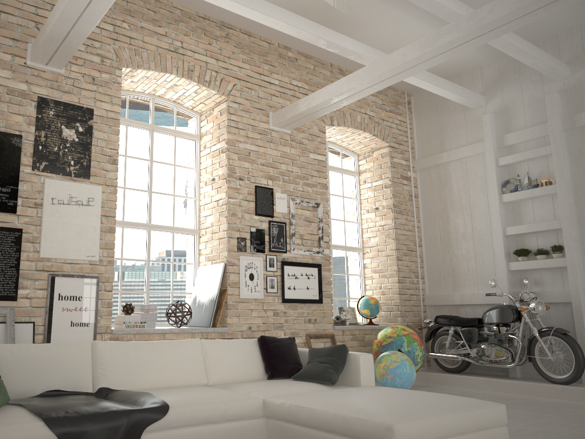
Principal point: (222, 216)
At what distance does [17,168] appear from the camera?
193 inches

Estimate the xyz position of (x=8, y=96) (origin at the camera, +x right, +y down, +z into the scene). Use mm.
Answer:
(-2092, -1178, 4978)

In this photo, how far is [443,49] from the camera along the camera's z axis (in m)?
4.90

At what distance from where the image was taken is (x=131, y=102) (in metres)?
6.53

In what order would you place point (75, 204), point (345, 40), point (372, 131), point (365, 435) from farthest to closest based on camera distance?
point (372, 131), point (345, 40), point (75, 204), point (365, 435)

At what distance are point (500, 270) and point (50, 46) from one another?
253 inches

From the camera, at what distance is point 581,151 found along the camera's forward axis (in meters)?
6.58

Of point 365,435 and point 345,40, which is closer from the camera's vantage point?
point 365,435

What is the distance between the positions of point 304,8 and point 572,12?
3.44 m

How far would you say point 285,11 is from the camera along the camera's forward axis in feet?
18.2

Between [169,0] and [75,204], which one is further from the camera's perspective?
[169,0]

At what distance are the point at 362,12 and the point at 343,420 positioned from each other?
5.30 m

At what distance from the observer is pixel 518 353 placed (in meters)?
6.48

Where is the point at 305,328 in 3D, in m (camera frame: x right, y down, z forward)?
(1.08, 1.45, 6.64)

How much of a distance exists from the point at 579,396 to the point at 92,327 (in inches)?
217

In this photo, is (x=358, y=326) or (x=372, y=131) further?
(x=372, y=131)

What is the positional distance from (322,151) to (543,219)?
3.08 m

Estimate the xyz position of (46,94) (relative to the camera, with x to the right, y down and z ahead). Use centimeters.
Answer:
(-179, -125, 519)

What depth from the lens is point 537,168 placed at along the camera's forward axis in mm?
7008

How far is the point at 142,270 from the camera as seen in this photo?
20.5 feet

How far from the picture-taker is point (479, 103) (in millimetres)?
7620

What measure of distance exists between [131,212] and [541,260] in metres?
5.38

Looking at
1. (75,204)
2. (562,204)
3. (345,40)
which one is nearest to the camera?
(75,204)
